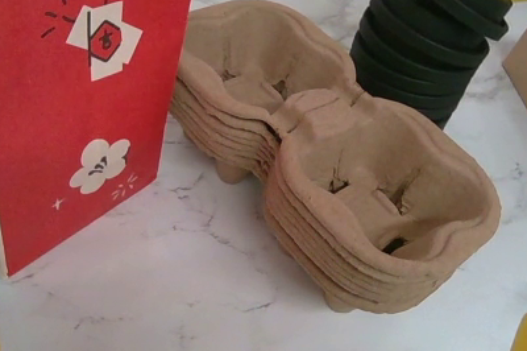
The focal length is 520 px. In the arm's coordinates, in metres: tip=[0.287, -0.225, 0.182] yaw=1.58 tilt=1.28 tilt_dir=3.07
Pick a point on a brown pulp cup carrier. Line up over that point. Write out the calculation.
Brown pulp cup carrier: pixel (378, 202)
Where the gripper would land: below the image
Gap right in the image ~ 0.104 m
Gap up in the image ~ 0.154 m
Image right, in the arm's axes = (cos(yaw), sin(yaw)) = (cos(1.58), sin(1.58)) = (-0.009, 1.000)
Image up, in the arm's axes = (-sin(yaw), cos(yaw)) = (-1.000, -0.009)
Move = gap right * image right + gap up * image up = 0.104 * (-0.009, 1.000) + 0.154 * (-1.000, -0.009) = (-0.155, 0.103) m
Goal = tip + move = (0.287, -0.225) + (-0.155, 0.103) = (0.132, -0.122) m
Length of the move = sqrt((-0.155)**2 + 0.103**2) = 0.186 m
Lined up already (within 0.02 m)? 0.186 >= 0.02, so no
